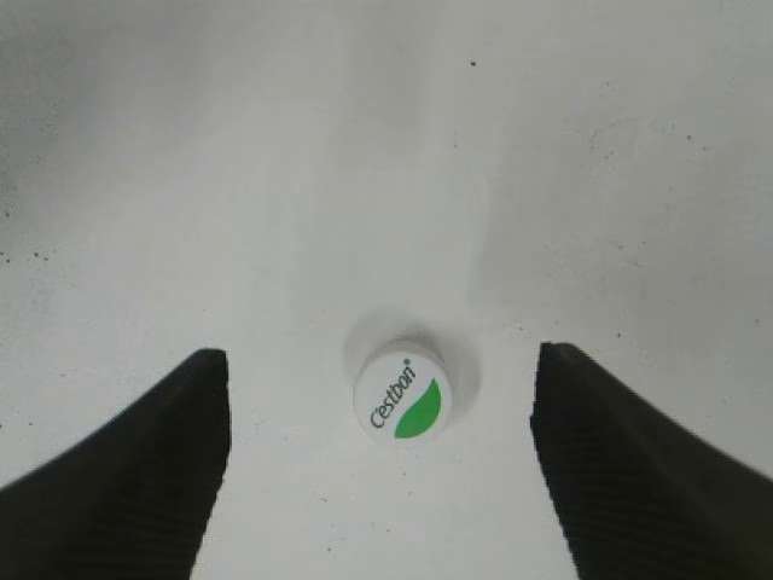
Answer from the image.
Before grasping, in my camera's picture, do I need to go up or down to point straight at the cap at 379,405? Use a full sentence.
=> Per the wrist feed, pointing the jaws at the cap at 379,405 needs a move down.
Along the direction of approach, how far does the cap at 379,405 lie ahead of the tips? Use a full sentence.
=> The forward distance from the fingertips along the gripper's pointing direction to the cap at 379,405 is 43 mm.
